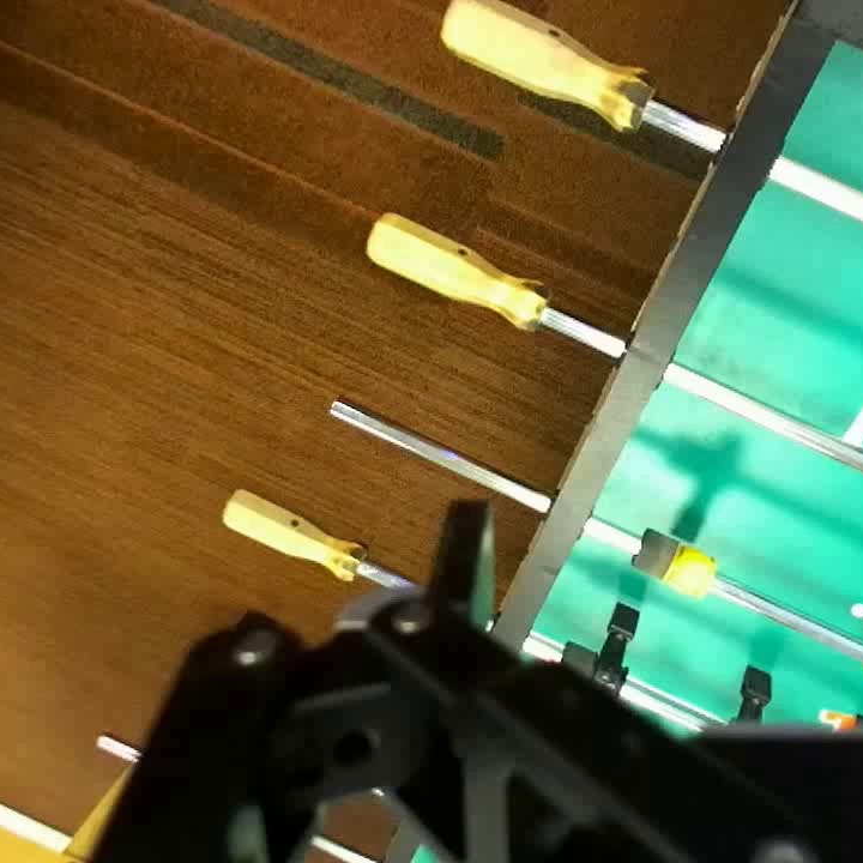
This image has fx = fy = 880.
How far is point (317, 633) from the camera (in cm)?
212.0
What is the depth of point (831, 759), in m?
0.092
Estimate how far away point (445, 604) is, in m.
0.119
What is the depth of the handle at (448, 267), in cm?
58.8
